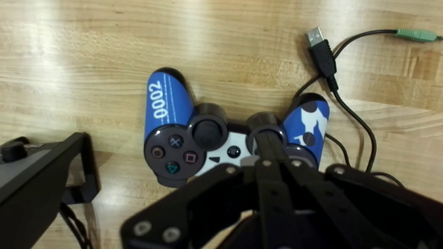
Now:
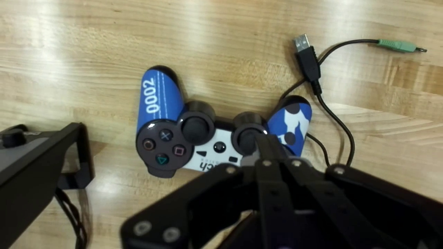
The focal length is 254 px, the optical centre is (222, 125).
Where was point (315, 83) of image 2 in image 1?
[331, 78]
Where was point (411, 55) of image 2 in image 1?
[431, 45]
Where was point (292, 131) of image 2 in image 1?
[311, 131]
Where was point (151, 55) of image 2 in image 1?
[156, 57]
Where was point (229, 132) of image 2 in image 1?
[244, 135]
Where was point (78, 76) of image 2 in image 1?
[80, 83]
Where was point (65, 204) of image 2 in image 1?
[71, 220]
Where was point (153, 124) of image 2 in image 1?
[162, 130]
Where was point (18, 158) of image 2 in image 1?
[19, 172]
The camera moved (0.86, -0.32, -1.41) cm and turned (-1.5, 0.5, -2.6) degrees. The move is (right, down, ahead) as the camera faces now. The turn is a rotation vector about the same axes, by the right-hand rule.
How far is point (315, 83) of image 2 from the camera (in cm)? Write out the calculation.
Same point in image 1: (331, 78)
Lens distortion: small
Without the rotation = (331, 78) rotated by (1.5, -0.5, 2.6) degrees = (331, 76)
Shift in x = 331 − 315 = 16 px
Pixels from centre = 331 − 222 = 109 px
Depth = (focal length × move right − pixels from centre × move ahead) ÷ shift = (254 × 0.86 − 109 × (-1.41)) ÷ 16 = (218.44 − (-153.69)) ÷ 16 = 372.13 ÷ 16 = 23.3 cm
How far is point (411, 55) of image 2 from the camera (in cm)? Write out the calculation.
Same point in image 1: (431, 45)
Lens distortion: small
Without the rotation = (431, 45) rotated by (1.5, -0.5, 2.6) degrees = (433, 48)
Shift in x = 433 − 411 = 22 px
Pixels from centre = 433 − 222 = 211 px
Depth = (focal length × move right − pixels from centre × move ahead) ÷ shift = (254 × 0.86 − 211 × (-1.41)) ÷ 22 = (218.44 − (-297.51)) ÷ 22 = 515.95 ÷ 22 = 23.5 cm
